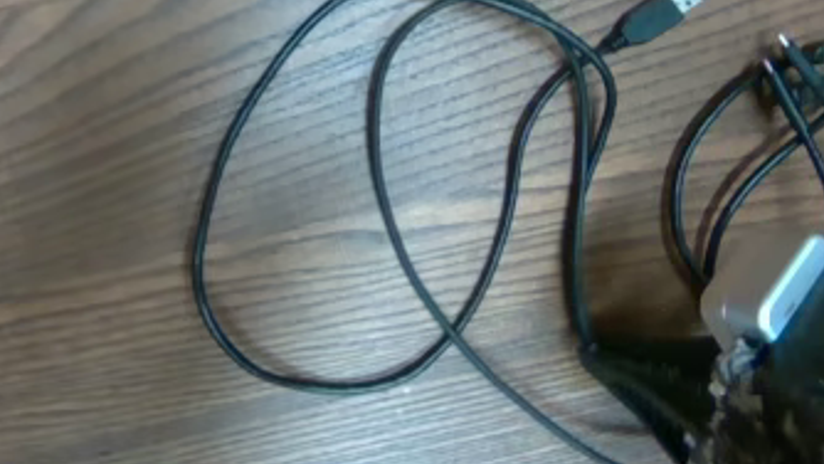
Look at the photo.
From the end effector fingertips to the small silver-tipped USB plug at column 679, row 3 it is 0.325 m.
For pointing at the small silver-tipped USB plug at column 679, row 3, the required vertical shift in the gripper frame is down.
